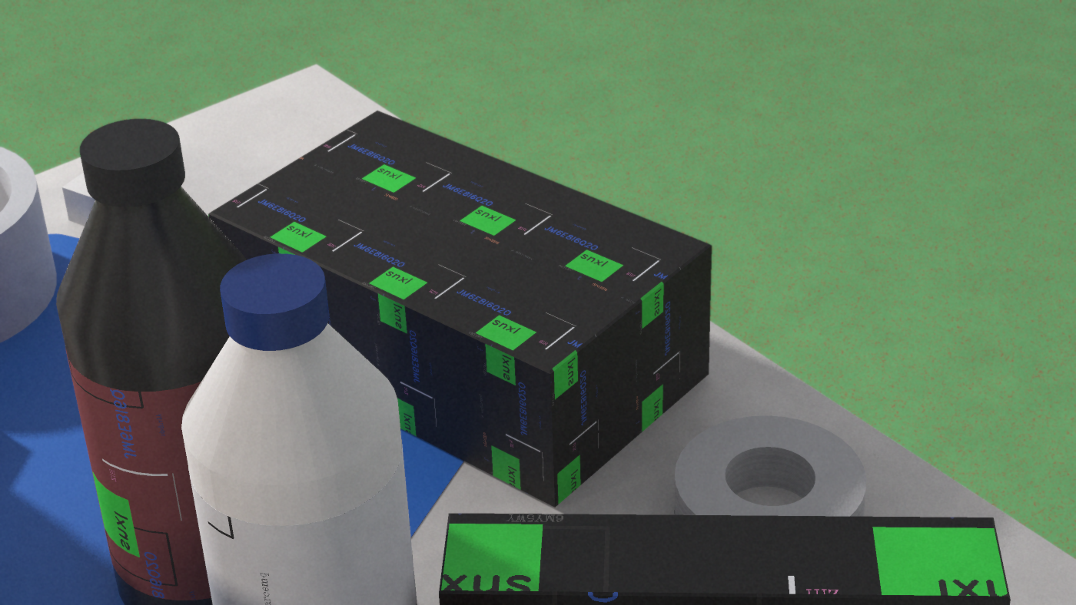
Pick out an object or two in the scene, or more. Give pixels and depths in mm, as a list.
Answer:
- box (490, 297): 718 mm

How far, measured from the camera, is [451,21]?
2.94 meters

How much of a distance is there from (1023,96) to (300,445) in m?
2.29

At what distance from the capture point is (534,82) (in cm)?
278.2

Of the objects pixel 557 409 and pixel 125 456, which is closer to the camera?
pixel 125 456

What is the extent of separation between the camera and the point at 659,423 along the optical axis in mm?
757

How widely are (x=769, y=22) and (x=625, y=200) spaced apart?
20.54 inches

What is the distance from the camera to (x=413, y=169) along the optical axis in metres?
0.79

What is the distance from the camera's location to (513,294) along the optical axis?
0.72 metres

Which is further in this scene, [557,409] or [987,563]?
[557,409]

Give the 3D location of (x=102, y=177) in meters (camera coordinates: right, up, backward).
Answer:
(-0.130, 0.037, -0.587)

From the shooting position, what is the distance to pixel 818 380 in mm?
2215

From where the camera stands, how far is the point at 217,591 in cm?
61.0

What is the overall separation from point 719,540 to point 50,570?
9.50 inches

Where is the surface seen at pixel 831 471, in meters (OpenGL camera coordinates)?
(0.104, -0.060, -0.702)

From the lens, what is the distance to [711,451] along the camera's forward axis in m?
0.71

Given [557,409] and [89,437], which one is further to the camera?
[557,409]

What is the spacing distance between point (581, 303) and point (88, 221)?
18.9 centimetres
